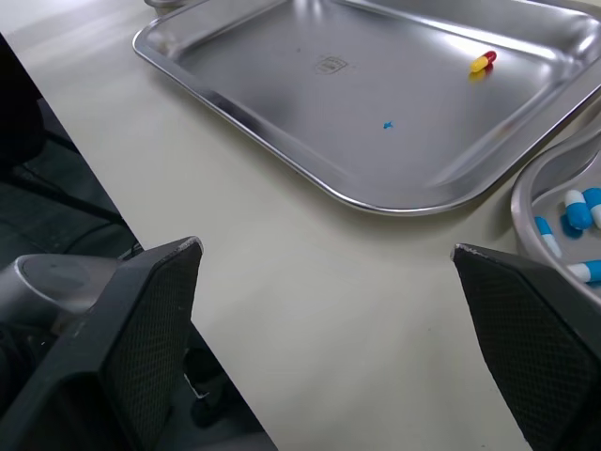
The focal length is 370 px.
**Question:** Is pixel [335, 101] located more distant from the camera compared to pixel [354, 195]? Return a boolean.
**Answer:** true

**Question:** Tell me the distance from the viewpoint to pixel [427, 79].
**Answer:** Pixel [427, 79] is at a depth of 24.2 cm.

**Question:** Relative to the camera, is pixel [177, 339] nearer than pixel [15, 263]? Return a boolean.
**Answer:** true

**Question:** So how far away from us is pixel [297, 218] in this picture?
**Answer:** From the look of it, pixel [297, 218] is 18.9 cm from the camera.

**Question:** How far from the camera would you say pixel [559, 414] is?
**Answer:** The distance between the lens and pixel [559, 414] is 6.3 cm.

**Question:** What's the straight distance from pixel [297, 218] over to pixel [335, 101]?
**Answer:** The Euclidean distance from pixel [297, 218] to pixel [335, 101] measures 9.9 cm.

